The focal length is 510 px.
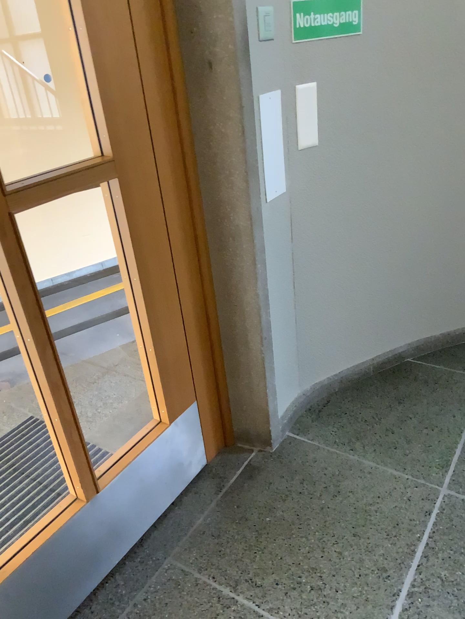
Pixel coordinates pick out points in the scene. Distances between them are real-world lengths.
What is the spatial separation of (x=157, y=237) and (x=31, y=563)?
959mm

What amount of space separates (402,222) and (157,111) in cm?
121

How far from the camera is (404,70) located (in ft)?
6.25

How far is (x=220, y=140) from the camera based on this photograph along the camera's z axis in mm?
1517

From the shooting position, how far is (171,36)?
142 cm

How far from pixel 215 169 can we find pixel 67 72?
0.49m

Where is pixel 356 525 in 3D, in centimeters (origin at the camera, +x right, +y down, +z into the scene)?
(41, 73, 169)

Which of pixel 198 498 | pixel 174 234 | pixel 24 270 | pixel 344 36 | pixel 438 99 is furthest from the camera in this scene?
pixel 438 99

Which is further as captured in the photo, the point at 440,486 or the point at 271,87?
the point at 440,486

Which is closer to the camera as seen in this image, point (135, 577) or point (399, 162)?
point (135, 577)

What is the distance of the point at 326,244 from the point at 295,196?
28 centimetres

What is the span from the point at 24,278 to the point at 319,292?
1.23 m

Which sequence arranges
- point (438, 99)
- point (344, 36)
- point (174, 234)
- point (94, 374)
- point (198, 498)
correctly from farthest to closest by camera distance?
point (94, 374), point (438, 99), point (198, 498), point (344, 36), point (174, 234)

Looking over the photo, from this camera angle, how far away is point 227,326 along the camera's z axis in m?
1.83

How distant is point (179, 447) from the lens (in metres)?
1.85

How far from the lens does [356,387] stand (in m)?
2.34

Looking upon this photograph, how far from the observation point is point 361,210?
206cm

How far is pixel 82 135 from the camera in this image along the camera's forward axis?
1.34 metres

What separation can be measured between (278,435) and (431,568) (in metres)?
0.70

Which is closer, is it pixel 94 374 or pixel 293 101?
pixel 293 101

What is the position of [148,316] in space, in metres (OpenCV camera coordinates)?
(-0.26, 0.04, 1.58)

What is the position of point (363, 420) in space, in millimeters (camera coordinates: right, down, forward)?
(550, 493, 2143)

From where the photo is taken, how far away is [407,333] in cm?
248
